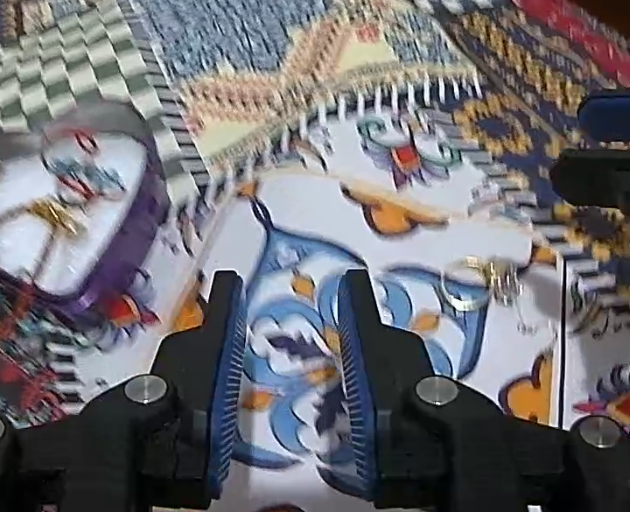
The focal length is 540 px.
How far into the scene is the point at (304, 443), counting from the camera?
16.0 cm
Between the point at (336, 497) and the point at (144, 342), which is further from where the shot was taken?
the point at (144, 342)
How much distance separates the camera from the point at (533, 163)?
23.8 cm
